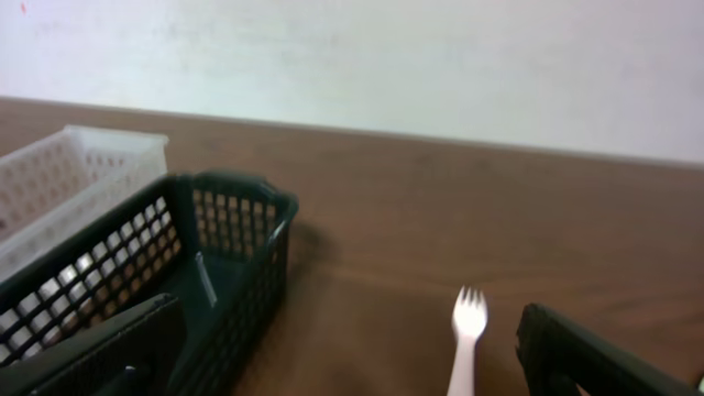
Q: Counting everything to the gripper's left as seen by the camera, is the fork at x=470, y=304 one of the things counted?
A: no
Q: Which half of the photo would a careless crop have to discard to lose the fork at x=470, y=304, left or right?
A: right
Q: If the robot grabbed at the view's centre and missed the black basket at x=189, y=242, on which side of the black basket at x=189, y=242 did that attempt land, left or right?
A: right
